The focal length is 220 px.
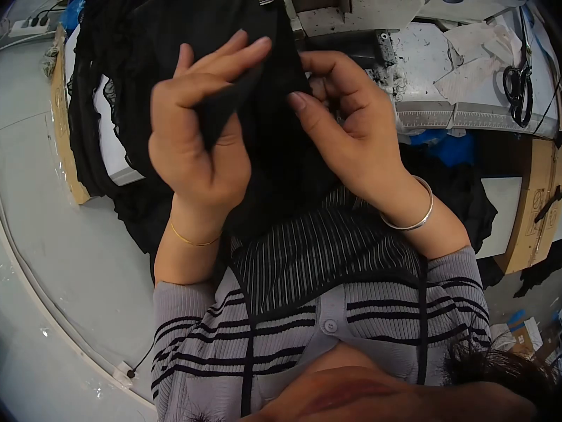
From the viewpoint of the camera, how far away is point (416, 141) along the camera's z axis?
2.318 feet

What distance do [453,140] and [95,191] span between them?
4.130ft

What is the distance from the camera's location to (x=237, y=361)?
0.157m

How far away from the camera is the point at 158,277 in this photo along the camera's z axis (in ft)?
0.878

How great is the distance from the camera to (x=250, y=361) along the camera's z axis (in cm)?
15.5

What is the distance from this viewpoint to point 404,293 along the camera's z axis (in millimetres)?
177

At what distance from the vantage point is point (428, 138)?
689 mm

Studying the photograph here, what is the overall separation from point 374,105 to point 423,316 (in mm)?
185

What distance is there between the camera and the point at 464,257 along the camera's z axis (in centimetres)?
20.1

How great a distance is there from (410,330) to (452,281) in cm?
9.3

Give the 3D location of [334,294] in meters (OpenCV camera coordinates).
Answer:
(0.050, 0.077, 0.186)

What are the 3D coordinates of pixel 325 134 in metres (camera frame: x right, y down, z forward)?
(0.032, -0.055, 0.148)

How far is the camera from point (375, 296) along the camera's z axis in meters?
0.182

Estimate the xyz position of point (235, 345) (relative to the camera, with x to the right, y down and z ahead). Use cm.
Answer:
(-4.2, 12.6, 17.1)

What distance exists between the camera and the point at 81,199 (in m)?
0.440
